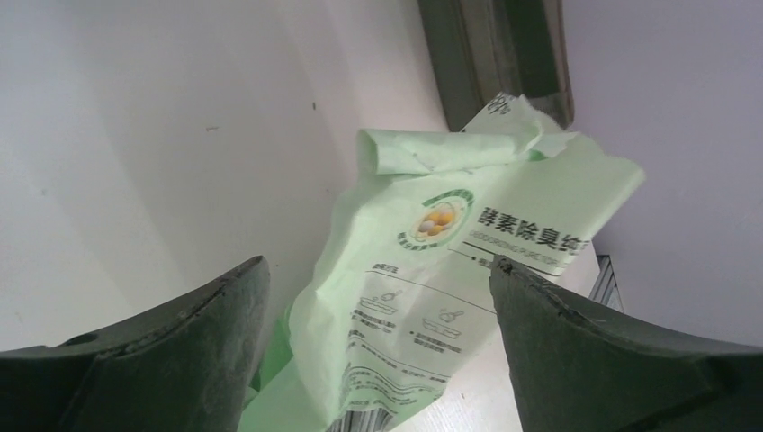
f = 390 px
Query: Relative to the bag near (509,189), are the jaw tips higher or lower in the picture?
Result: Lower
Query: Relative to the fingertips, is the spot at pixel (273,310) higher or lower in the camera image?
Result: Lower
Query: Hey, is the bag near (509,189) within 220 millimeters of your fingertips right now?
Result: Yes
